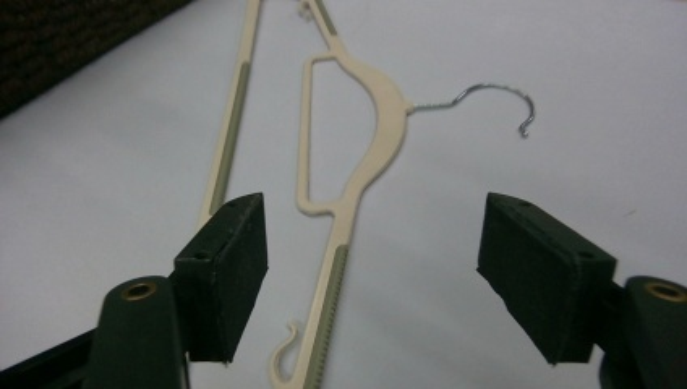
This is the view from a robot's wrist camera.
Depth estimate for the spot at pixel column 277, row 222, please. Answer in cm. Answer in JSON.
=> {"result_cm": 19.8}
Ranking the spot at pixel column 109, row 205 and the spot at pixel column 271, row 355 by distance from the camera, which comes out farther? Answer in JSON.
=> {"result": "spot at pixel column 109, row 205"}
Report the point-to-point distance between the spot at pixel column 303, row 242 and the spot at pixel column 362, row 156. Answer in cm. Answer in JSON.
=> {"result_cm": 6.7}
